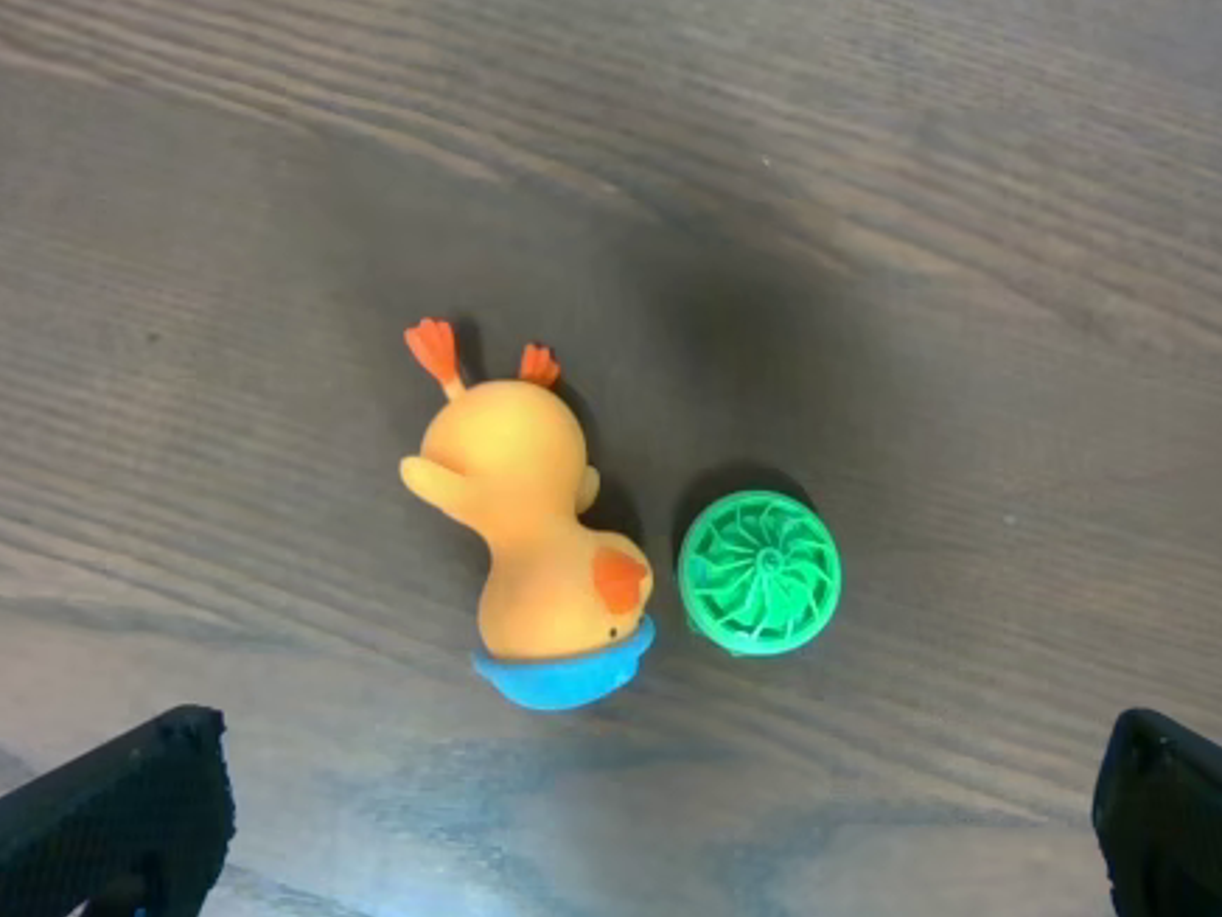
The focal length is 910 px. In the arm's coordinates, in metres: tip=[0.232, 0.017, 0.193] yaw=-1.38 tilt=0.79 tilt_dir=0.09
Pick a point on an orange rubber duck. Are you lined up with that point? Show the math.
Orange rubber duck: at (505, 475)
Going straight down, the gripper lands at: (578, 750)
Offset right in the image ≈ -0.025 m
Offset up in the image ≈ 0.076 m
Image right, in the arm's axes = (cos(yaw), sin(yaw)) = (cos(-1.38), sin(-1.38)) = (0.190, -0.982)
Image up, in the arm's axes = (-sin(yaw), cos(yaw)) = (0.982, 0.190)
Move = offset right × image right + offset up × image up = -0.025 × (0.190, -0.982) + 0.076 × (0.982, 0.190) = (0.070, 0.039) m
Target = tip + move = (0.232, 0.017) + (0.070, 0.039) = (0.302, 0.056) m
Length of the move = √(0.070² + 0.039²) = 0.080 m
Lined up (within 0.02 m)? 0.080 ≥ 0.02, so no
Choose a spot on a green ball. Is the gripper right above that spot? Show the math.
Green ball: at (760, 565)
Going straight down, the gripper lands at: (578, 750)
Offset right in the image ≈ 0.053 m
Offset up in the image ≈ 0.055 m
Image right, in the arm's axes = (cos(yaw), sin(yaw)) = (cos(-1.38), sin(-1.38)) = (0.190, -0.982)
Image up, in the arm's axes = (-sin(yaw), cos(yaw)) = (0.982, 0.190)
Move = offset right × image right + offset up × image up = 0.053 × (0.190, -0.982) + 0.055 × (0.982, 0.190) = (0.064, -0.042) m
Target = tip + move = (0.232, 0.017) + (0.064, -0.042) = (0.296, -0.025) m
Length of the move = √(0.064² + (-0.042)²) = 0.077 m
Lined up (within 0.02 m)? 0.077 ≥ 0.02, so no
